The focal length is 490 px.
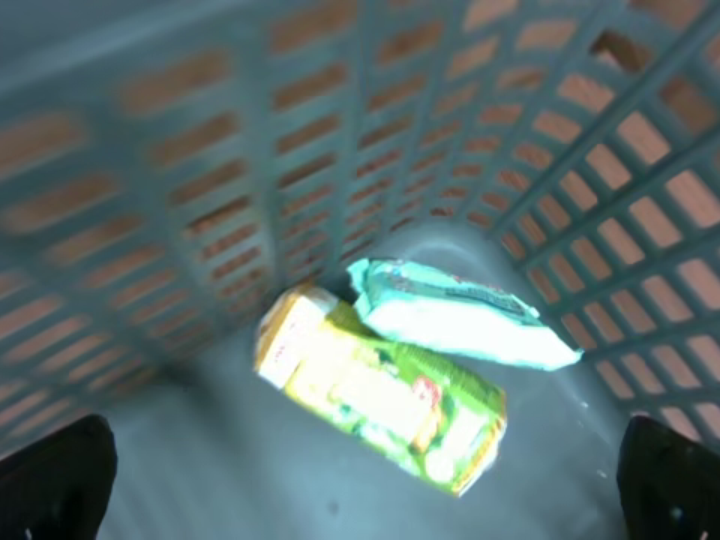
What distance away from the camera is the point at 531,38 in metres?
0.182

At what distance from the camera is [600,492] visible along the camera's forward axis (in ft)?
0.979

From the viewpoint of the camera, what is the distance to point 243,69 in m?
0.120

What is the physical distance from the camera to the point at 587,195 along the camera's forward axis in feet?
0.791

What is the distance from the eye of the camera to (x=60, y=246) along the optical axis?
13.8cm

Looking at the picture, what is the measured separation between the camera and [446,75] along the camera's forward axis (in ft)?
0.578

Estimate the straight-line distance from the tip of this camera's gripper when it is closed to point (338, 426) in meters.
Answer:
0.204

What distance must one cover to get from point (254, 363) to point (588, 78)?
8.95 inches

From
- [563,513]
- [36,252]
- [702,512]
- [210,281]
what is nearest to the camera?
[702,512]

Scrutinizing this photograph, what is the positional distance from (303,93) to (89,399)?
0.648 ft

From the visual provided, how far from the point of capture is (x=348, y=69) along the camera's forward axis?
144 millimetres

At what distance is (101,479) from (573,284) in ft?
0.863

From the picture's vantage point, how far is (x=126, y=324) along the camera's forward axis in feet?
0.660

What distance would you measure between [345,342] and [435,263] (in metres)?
0.097

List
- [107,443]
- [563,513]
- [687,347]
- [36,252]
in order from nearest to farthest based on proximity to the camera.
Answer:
[107,443] < [36,252] < [687,347] < [563,513]

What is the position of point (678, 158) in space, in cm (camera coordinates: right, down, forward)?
(12.9, -4.5, 19.5)

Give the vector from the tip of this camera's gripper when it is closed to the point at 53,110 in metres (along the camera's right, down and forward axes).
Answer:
(-0.062, -0.067, 0.004)

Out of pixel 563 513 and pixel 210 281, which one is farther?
pixel 563 513

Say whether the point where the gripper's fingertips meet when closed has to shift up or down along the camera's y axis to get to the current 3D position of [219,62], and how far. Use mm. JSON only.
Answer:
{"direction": "up", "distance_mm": 83}

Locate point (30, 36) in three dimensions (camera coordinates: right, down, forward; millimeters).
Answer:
(-58, -41, 85)

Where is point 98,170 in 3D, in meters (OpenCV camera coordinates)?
(-0.066, -0.025, 0.122)

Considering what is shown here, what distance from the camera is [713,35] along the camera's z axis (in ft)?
0.534

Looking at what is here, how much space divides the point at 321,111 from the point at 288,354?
0.152 m

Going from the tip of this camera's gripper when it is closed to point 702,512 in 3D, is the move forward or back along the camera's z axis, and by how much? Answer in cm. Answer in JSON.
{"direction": "back", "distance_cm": 2.4}

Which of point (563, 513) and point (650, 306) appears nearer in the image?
point (650, 306)

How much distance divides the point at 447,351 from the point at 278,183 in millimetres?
138

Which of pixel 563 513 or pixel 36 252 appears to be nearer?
pixel 36 252
